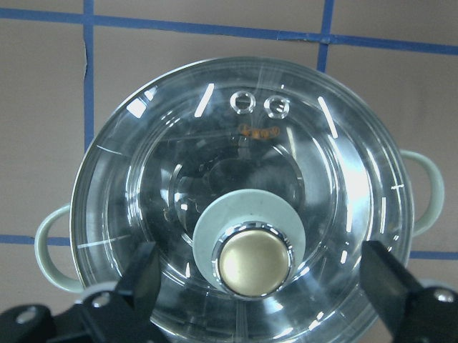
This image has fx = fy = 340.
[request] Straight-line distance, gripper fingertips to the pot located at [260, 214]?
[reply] About 32 mm.
